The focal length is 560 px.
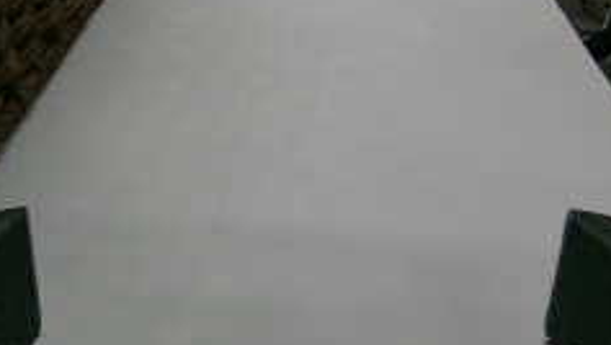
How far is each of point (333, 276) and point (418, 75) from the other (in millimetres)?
113

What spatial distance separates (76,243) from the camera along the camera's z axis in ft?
0.517

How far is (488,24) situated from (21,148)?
21.3cm

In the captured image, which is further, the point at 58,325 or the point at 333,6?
the point at 333,6

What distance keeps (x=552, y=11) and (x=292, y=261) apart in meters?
0.207

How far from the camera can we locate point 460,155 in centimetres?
19.9

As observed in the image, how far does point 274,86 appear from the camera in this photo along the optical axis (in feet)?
0.745

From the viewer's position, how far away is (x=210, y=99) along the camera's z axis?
8.56 inches

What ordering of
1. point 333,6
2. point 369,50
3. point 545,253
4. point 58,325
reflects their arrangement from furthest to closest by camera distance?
1. point 333,6
2. point 369,50
3. point 545,253
4. point 58,325

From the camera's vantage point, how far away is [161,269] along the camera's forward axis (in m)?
0.152

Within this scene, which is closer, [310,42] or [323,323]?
[323,323]

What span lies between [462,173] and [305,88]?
0.071 metres

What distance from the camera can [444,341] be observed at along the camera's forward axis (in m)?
0.142

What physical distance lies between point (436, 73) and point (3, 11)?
168 mm

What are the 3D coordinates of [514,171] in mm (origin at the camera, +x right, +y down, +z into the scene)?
(68, 0, 194)

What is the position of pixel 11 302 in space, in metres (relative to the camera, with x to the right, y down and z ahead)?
(-0.041, 0.018, 0.074)

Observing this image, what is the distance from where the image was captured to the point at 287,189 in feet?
0.592

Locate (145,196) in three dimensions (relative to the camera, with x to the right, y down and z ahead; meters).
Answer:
(-0.051, 0.008, 0.174)

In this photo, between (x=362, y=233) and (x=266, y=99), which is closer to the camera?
(x=362, y=233)

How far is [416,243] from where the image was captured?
16.7 centimetres

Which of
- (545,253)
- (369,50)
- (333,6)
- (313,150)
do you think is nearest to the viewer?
(545,253)

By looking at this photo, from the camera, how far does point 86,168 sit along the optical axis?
0.600 ft

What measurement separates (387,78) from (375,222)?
0.084 m
